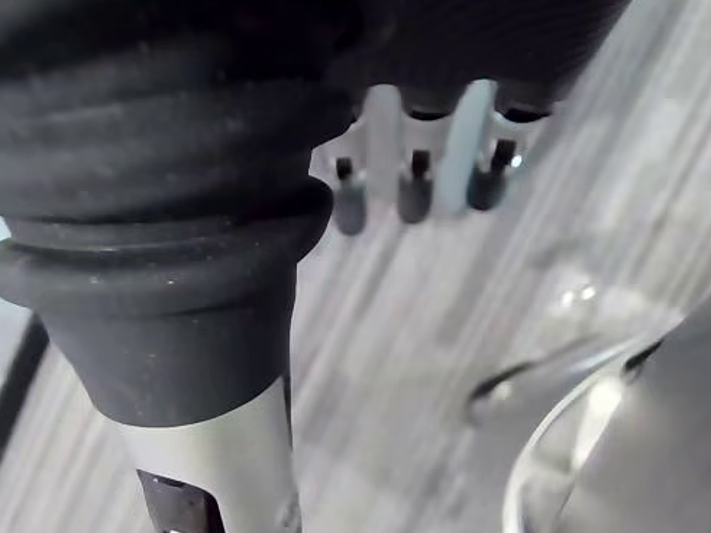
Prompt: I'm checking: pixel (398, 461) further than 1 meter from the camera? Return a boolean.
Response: false

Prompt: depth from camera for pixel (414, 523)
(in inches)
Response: approximately 21.5 inches

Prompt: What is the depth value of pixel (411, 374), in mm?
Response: approximately 575 millimeters

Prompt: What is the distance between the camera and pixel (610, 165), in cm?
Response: approximately 49.7 centimeters

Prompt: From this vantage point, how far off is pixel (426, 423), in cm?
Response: approximately 55.9 centimeters

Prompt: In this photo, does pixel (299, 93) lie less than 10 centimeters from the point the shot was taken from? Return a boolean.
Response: true

